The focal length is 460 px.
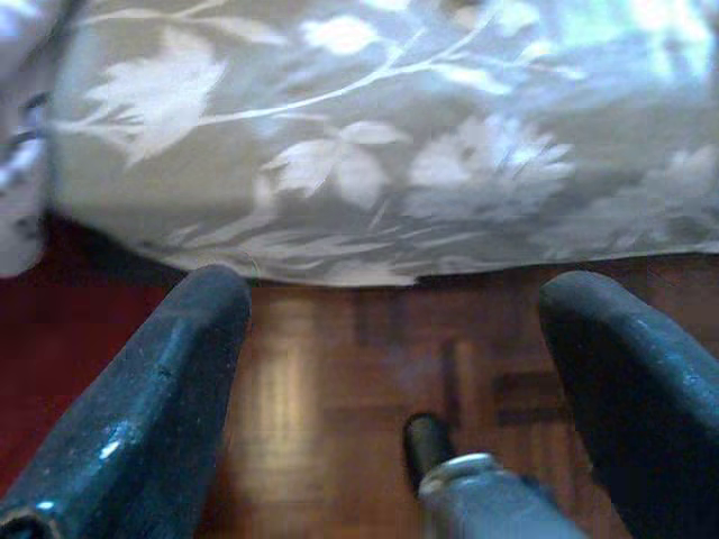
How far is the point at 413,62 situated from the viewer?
0.275 meters

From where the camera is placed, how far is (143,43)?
0.890ft

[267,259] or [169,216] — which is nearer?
[169,216]

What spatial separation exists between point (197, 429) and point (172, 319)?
1.7 cm

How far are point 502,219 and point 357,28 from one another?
15.9 centimetres

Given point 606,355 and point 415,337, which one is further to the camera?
point 415,337

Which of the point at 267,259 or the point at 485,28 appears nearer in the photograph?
the point at 485,28

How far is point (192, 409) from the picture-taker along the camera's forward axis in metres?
0.067

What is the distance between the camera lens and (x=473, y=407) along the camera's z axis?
2.158 feet

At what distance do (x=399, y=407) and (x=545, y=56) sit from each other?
50.8 cm

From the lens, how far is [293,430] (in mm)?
662

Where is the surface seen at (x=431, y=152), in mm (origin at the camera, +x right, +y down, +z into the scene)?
(44, -73, 288)

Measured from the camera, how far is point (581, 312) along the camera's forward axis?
0.279 feet

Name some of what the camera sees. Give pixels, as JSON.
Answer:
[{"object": "parquet floor", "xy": [336, 361]}]

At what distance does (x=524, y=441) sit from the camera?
65.1 centimetres

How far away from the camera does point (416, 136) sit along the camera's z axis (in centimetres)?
28.4

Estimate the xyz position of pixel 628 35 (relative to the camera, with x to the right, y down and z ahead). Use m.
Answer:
(0.162, -0.141, 0.273)

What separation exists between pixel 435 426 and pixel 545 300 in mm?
586
